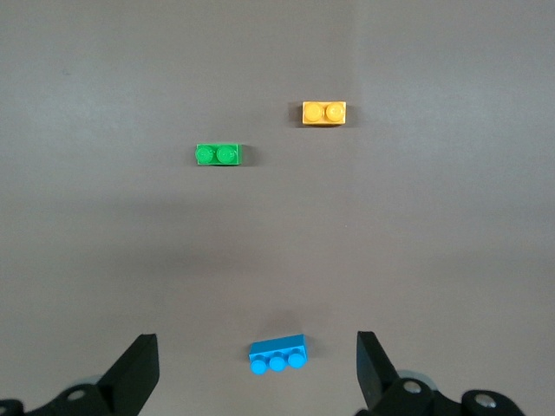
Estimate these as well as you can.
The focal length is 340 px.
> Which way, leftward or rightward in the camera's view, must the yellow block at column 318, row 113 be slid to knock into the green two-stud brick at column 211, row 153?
leftward
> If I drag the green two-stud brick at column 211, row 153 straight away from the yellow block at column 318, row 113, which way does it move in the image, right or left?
left
